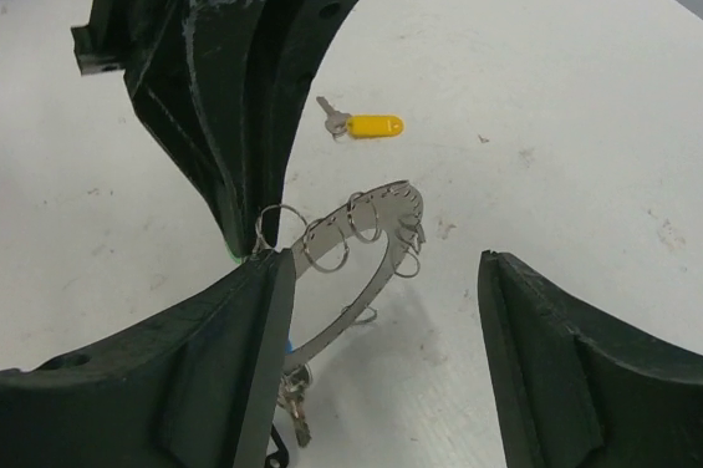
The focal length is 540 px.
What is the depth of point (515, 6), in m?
0.569
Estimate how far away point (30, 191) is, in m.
0.437
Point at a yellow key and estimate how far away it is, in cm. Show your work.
Pixel: (365, 125)
Endpoints: (346, 126), (403, 126)
Span in the image = 403 - 346 = 57 px
True span ~ 4.9 cm
Distance from the camera = focal length * true span / span in the image = 540 * 4.9 / 57 = 46.4 cm
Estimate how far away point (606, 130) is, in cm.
45.2
